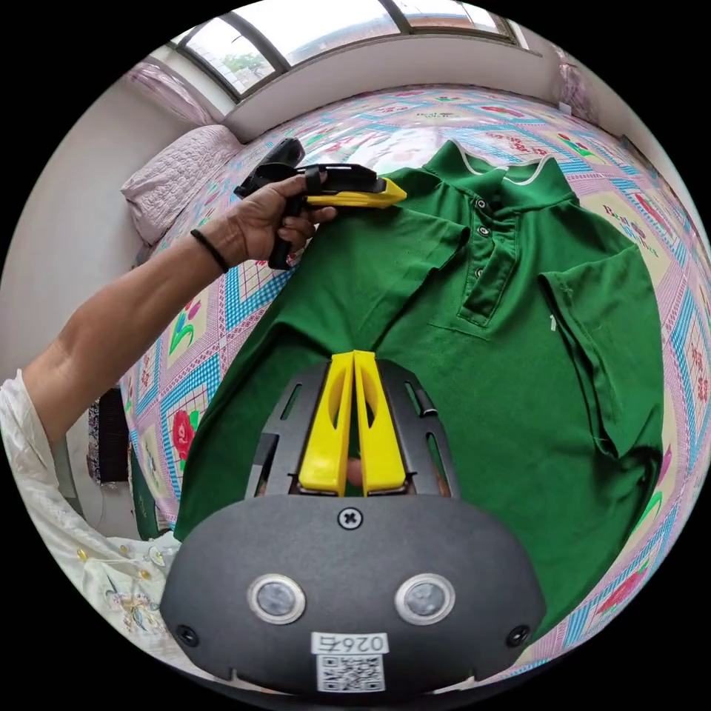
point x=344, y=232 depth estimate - 260 millimetres
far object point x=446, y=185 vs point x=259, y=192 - Point x=446, y=185
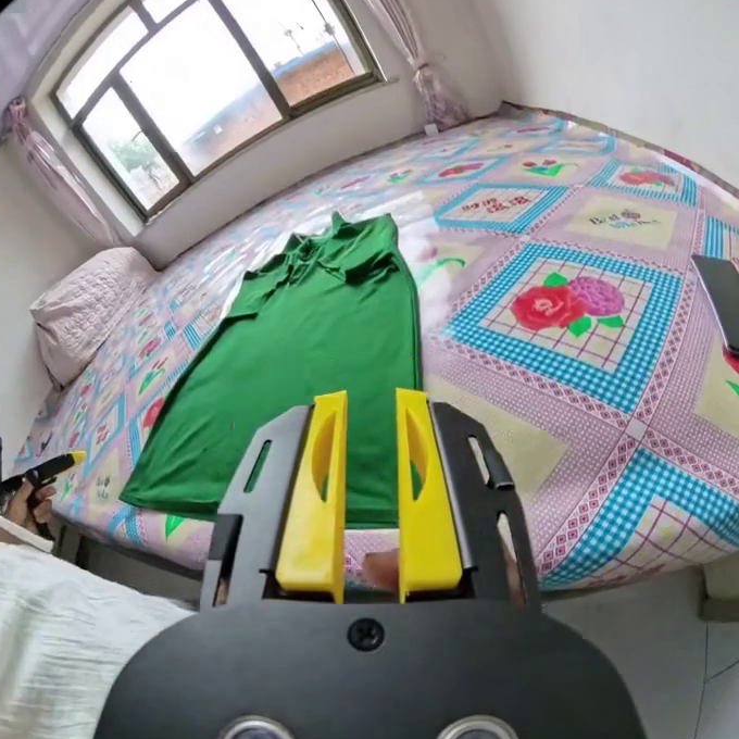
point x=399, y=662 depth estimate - 36 millimetres
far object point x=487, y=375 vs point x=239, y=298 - Point x=239, y=298
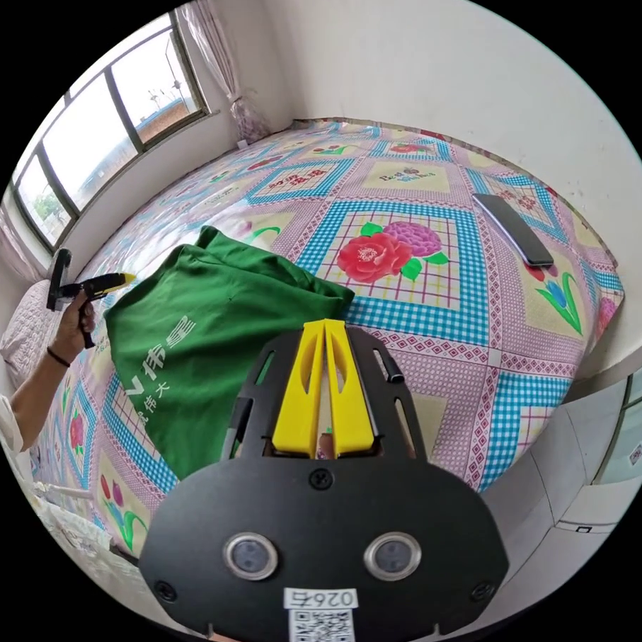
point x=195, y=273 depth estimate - 369 millimetres
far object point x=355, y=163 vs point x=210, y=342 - Point x=355, y=163
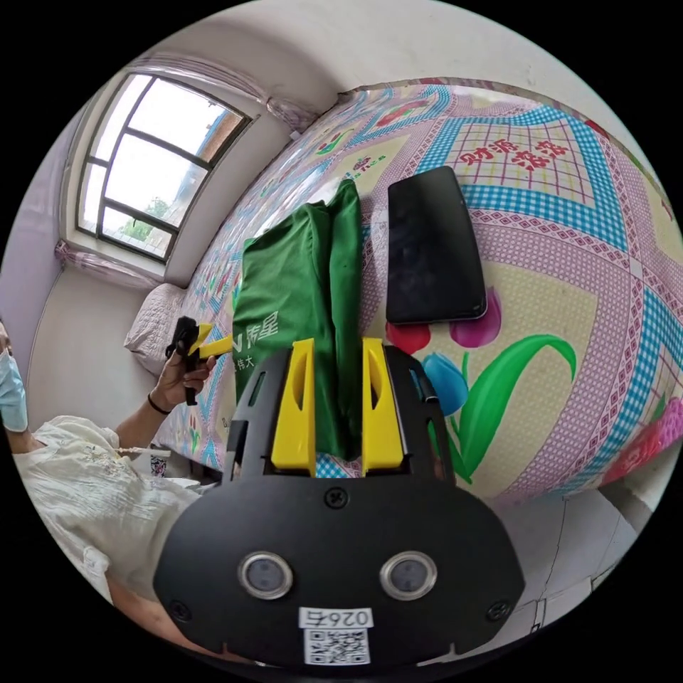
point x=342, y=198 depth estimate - 313 millimetres
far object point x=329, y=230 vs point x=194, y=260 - Point x=194, y=260
